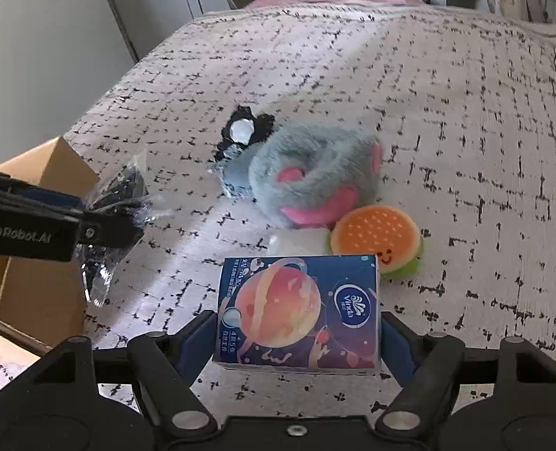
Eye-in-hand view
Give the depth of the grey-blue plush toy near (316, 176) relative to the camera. 22.7 cm
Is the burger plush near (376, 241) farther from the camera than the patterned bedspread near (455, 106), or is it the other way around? the patterned bedspread
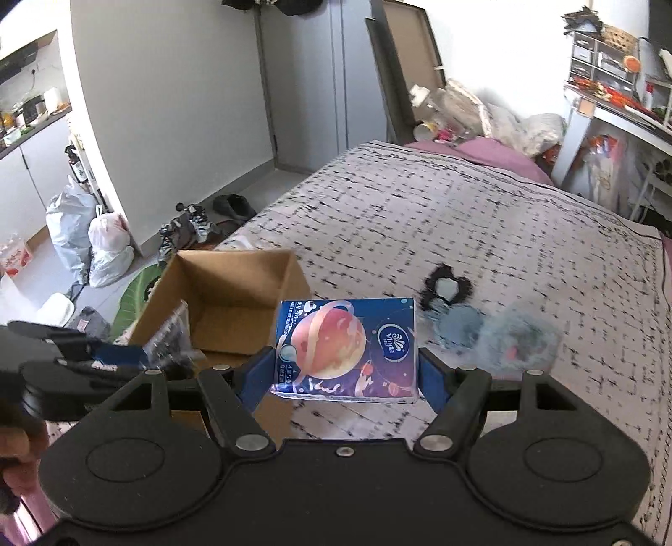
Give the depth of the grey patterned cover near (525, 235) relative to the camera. 45.7 cm
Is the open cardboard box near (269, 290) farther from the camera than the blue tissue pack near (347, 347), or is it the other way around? the open cardboard box
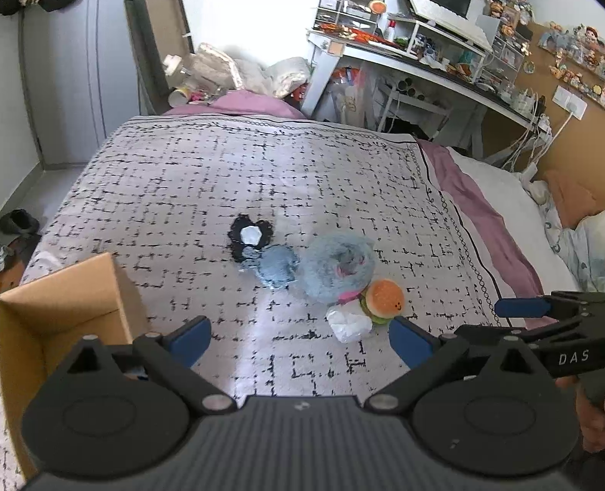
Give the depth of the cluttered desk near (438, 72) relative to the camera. 68.3 cm
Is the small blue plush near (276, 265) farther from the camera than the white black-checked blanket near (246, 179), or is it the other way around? the white black-checked blanket
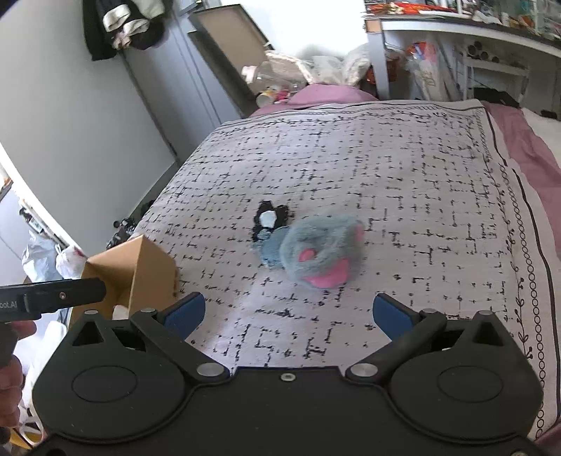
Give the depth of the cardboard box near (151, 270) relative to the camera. 32.1 cm
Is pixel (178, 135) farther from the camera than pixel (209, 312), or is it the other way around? pixel (178, 135)
